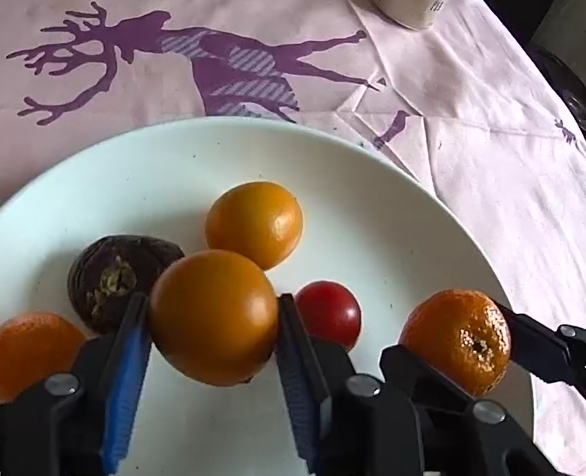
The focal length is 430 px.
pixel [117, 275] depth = 142 mm
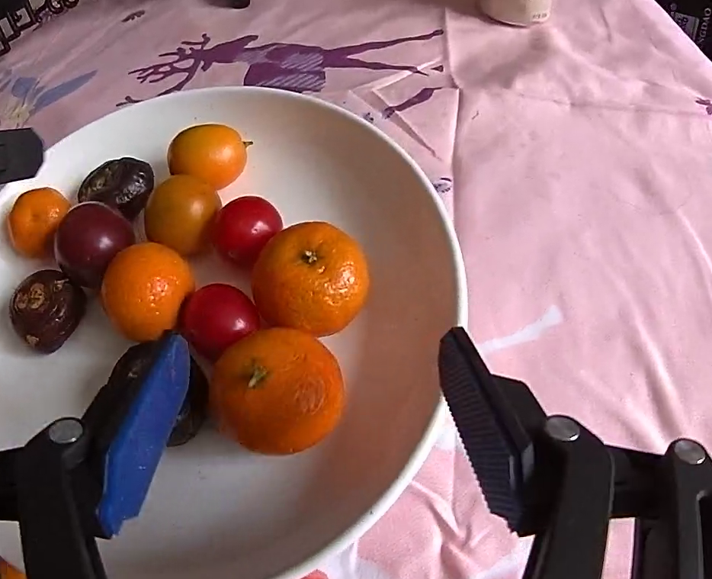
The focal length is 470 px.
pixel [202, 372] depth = 170 mm
